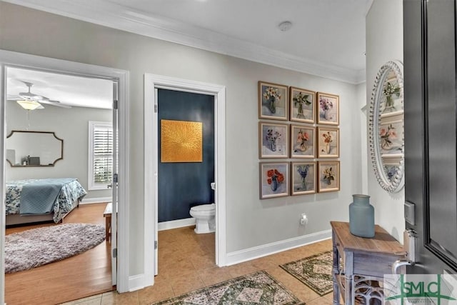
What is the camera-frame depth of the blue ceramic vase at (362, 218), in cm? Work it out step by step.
Edges: (361, 194), (362, 237)
Actual size across the line of sight ≈ 28.9 cm
Apparent size = √((362 − 361)² + (237 − 194)²) = 43 px
Focal length ≈ 220 px
Depth = focal length × actual size ÷ apparent size = 220 × 28.9 ÷ 43 = 147.9 cm
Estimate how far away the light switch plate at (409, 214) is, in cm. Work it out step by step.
Edges: (409, 202), (409, 224)
Actual size across the line of sight ≈ 7.4 cm
Apparent size = 224 − 202 = 22 px
Depth = focal length × actual size ÷ apparent size = 220 × 7.4 ÷ 22 = 74.0 cm
